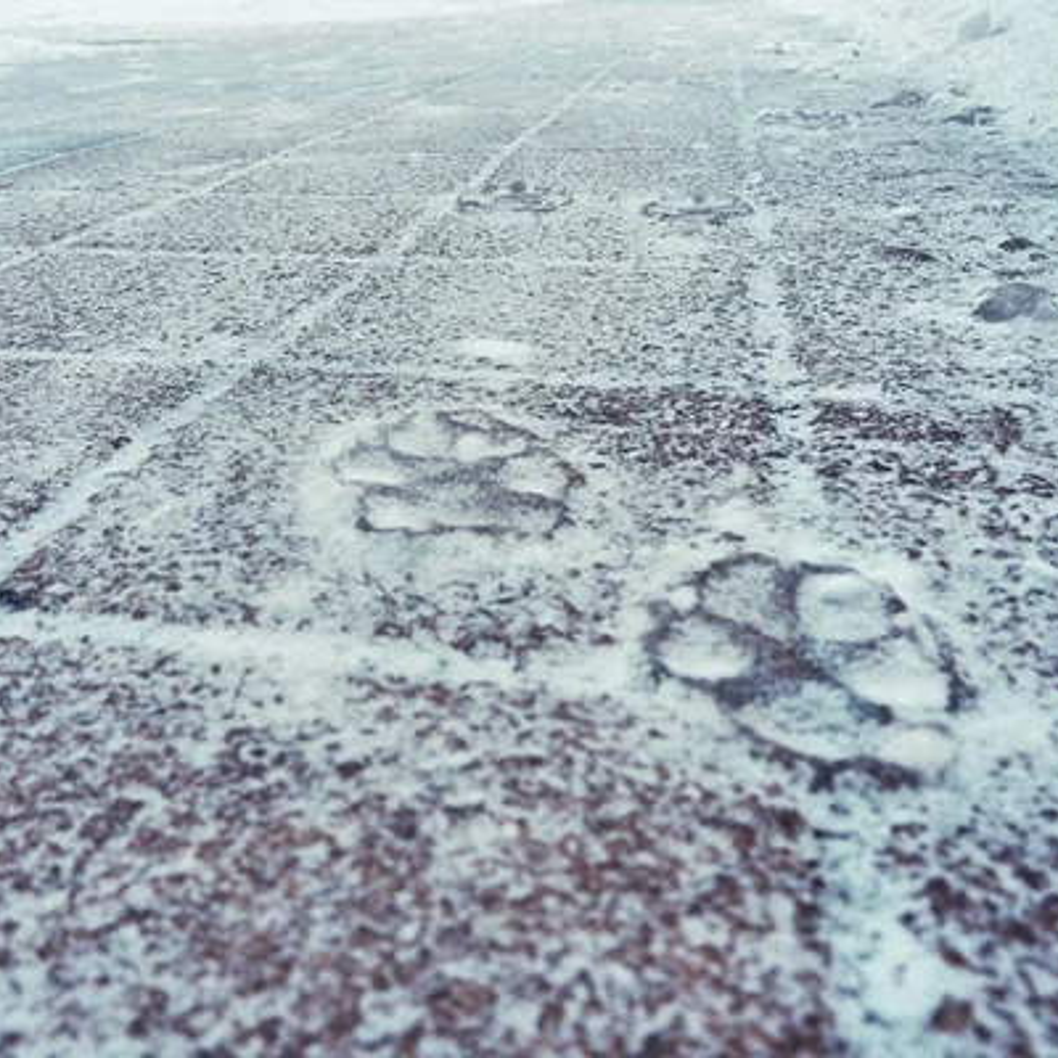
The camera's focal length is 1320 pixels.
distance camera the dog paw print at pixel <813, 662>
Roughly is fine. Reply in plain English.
Relative to the camera, the dog paw print at pixel <813, 662> sits at a depth of 366 mm.
